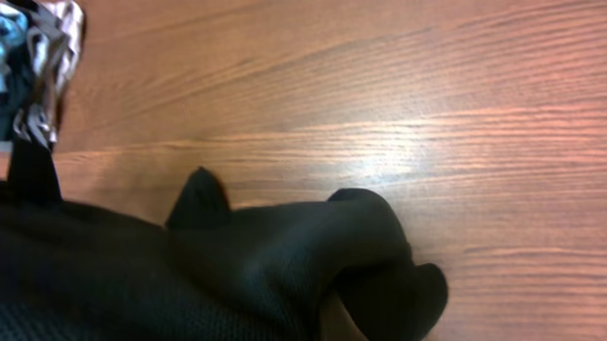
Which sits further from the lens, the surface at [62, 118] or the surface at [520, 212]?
The surface at [62, 118].

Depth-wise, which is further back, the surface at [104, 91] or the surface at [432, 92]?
The surface at [104, 91].

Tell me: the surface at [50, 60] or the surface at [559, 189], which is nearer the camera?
The surface at [559, 189].

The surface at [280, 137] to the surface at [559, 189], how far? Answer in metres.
0.346 m.

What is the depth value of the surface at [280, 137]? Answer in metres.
0.451 m.

